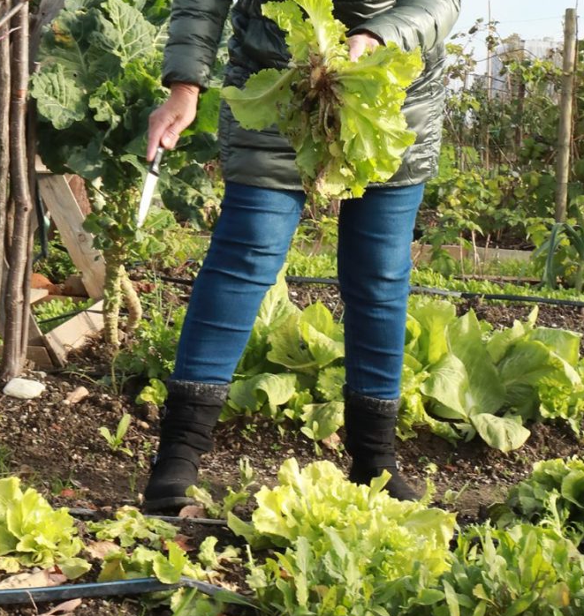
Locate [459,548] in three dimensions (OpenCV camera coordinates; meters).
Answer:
(0.32, 0.45, 2.46)

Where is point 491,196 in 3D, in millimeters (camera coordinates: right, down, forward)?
(1337, -750, 8471)

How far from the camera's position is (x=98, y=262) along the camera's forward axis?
495 cm

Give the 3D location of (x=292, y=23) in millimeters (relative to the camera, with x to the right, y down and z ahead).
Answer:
(2, -583, 2549)

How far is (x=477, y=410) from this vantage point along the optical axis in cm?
403

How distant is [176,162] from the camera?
451cm

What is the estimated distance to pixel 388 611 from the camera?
7.54 feet

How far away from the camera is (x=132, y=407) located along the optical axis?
4070 mm

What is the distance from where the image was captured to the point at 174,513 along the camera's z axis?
3033 mm

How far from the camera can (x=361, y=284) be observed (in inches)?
125

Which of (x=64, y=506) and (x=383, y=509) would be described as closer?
(x=383, y=509)

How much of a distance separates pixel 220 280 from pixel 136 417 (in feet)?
3.50

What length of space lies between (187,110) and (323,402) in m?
1.19

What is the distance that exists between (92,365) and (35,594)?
1.96 m

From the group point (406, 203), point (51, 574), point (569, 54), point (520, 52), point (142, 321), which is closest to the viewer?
point (51, 574)

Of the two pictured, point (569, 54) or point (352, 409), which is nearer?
point (352, 409)

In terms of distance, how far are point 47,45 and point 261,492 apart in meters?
2.33

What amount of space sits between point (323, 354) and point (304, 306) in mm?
1313

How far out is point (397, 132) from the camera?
2.59 m

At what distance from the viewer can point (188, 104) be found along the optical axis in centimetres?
310

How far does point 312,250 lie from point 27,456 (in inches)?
170

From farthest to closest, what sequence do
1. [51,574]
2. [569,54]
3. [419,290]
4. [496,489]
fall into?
[569,54] > [419,290] > [496,489] > [51,574]
